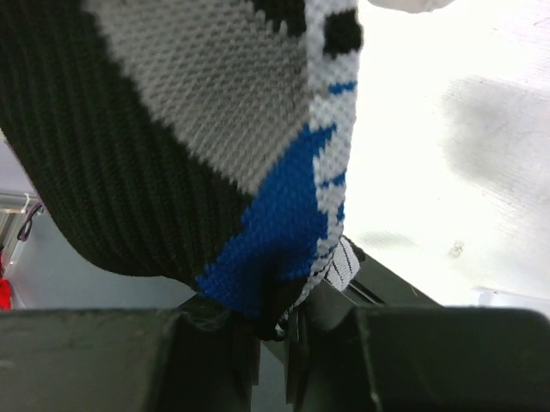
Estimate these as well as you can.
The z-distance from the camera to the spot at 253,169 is 3 inches.
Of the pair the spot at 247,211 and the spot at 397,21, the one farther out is the spot at 397,21.
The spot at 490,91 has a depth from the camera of 14 inches.
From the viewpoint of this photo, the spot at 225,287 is 3 inches away.
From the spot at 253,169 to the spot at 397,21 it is 17 inches.
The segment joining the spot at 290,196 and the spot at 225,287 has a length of 1 inch.
